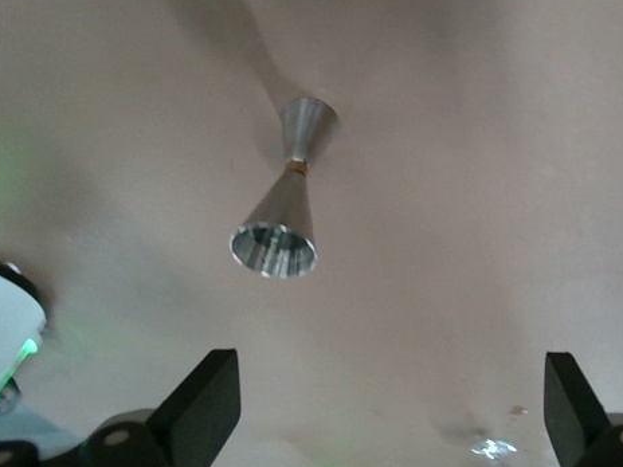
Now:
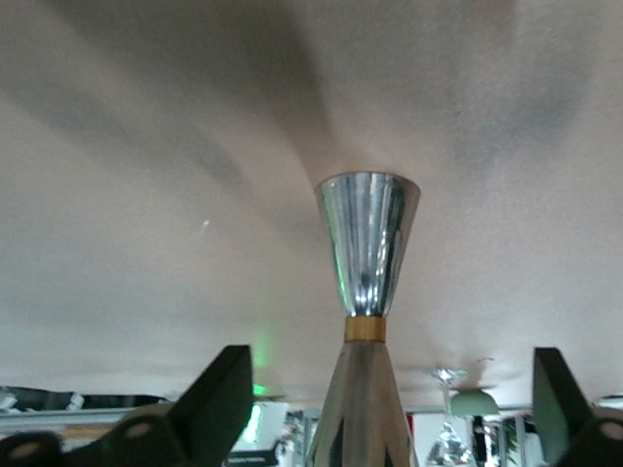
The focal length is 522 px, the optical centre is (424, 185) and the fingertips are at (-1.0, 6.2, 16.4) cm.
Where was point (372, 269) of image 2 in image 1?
[299, 140]
